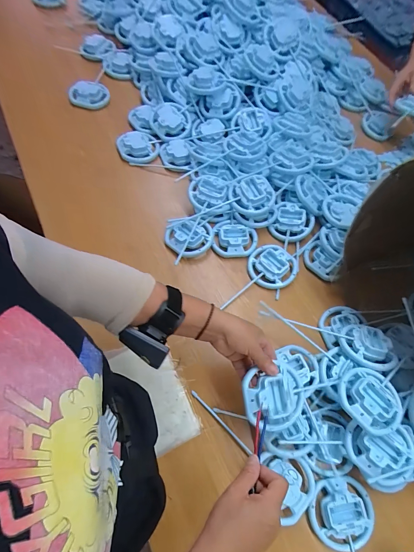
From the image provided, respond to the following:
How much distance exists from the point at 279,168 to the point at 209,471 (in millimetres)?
671

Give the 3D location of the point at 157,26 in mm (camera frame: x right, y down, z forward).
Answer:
(-150, -765, 1063)

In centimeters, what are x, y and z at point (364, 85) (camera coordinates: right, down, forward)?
(50.1, -58.4, 100.0)

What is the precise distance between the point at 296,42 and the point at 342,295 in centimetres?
73.0

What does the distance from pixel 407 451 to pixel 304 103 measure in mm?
870

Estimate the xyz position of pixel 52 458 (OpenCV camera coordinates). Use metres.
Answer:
(-0.087, 0.104, 0.152)

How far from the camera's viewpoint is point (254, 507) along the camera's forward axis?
262mm

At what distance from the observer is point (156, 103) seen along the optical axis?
3.142ft

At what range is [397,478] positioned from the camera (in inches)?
14.43

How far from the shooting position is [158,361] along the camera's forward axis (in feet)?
1.274

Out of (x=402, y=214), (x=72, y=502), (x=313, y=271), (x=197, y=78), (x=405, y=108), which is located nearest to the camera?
(x=72, y=502)

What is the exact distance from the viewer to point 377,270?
62.5 cm

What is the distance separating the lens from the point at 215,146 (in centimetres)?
84.4

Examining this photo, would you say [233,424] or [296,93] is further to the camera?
[296,93]

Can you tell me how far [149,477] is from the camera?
298mm

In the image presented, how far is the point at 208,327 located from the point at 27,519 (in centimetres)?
29.1

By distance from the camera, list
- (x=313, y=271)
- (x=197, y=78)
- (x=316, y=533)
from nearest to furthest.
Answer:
(x=316, y=533) → (x=313, y=271) → (x=197, y=78)

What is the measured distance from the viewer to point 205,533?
0.251 meters

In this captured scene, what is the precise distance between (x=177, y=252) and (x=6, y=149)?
2080 mm

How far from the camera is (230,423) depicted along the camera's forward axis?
0.468 meters

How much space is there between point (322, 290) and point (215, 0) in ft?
3.189

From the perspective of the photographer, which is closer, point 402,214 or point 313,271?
point 402,214

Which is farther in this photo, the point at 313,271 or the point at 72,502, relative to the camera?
the point at 313,271
